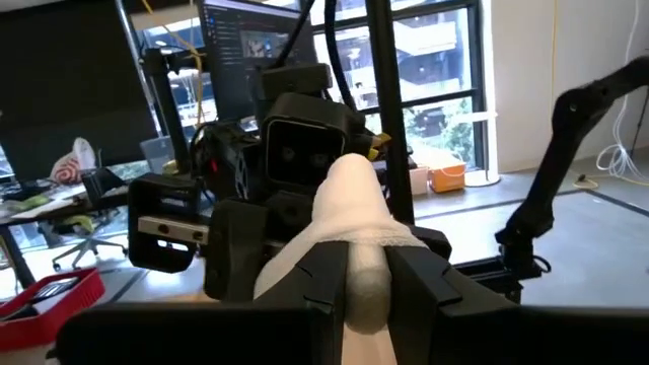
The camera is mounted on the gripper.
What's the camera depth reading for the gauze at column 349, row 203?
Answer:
0.11 meters
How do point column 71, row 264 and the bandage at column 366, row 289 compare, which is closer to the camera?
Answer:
The bandage at column 366, row 289
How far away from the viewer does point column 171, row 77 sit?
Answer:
1.03 meters
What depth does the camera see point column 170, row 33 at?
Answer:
2.97 meters
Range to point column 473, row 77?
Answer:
3.17 meters
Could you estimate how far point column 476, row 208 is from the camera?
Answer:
2.70 meters
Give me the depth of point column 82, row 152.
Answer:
2.97 meters
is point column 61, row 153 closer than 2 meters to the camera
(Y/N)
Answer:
N
